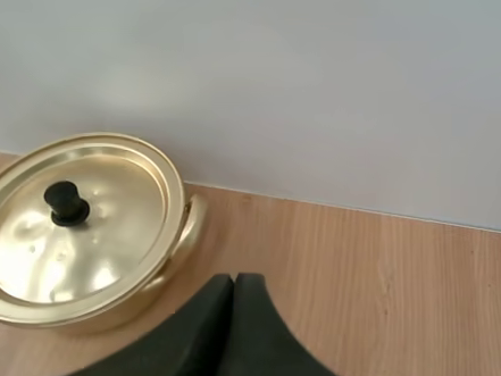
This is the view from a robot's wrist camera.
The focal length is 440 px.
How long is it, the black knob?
about 34 mm
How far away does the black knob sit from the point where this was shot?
about 316 mm
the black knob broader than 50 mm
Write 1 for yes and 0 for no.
0
